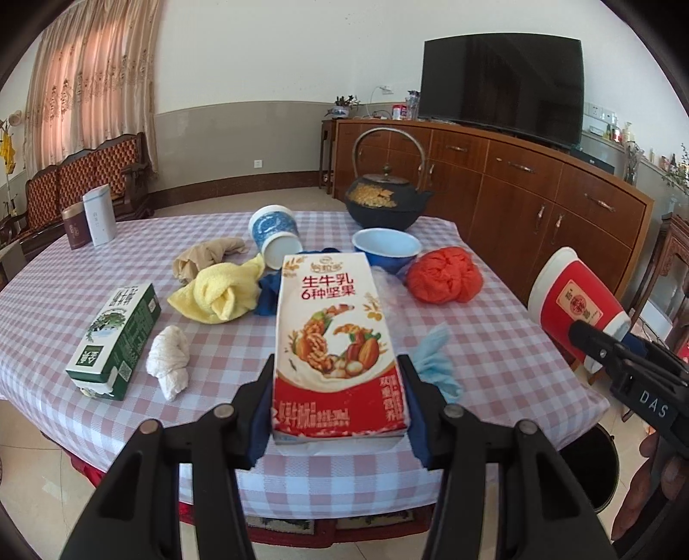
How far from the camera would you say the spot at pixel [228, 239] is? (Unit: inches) 13.9
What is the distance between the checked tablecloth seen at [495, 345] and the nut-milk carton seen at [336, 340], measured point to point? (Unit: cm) 21.1
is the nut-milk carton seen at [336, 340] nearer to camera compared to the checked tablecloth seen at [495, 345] yep
